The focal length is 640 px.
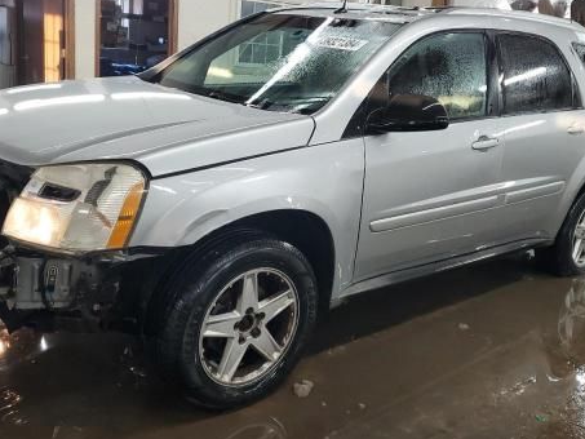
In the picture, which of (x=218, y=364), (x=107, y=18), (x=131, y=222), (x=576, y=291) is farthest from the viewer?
(x=107, y=18)

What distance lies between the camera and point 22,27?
365 inches

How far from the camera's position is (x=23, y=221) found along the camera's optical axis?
7.12 ft

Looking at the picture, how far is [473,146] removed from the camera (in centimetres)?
307

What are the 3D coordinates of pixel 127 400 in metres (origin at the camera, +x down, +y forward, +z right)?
(0.72, 2.58, -0.66)

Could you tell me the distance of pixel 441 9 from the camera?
3.20 meters

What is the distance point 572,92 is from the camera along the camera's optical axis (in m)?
3.72

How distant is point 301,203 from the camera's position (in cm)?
244

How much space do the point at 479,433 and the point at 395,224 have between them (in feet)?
3.04

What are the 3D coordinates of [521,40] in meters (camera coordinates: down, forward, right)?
(-0.99, 3.45, 1.26)

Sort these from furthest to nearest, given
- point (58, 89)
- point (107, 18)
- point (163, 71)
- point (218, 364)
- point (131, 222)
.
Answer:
point (107, 18), point (163, 71), point (58, 89), point (218, 364), point (131, 222)

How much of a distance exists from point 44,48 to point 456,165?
7.24 m

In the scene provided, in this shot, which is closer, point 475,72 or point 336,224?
point 336,224

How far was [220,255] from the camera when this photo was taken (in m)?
2.34

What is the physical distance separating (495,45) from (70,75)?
5.73m

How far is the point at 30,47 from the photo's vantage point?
915 centimetres

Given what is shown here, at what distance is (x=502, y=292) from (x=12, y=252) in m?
2.97

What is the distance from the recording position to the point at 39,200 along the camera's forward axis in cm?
215

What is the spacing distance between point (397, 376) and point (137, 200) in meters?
1.50

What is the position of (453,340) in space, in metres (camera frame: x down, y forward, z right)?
(0.63, 3.34, 0.85)

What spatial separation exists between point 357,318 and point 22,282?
190 centimetres

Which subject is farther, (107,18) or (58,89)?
(107,18)

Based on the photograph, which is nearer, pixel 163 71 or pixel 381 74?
pixel 381 74
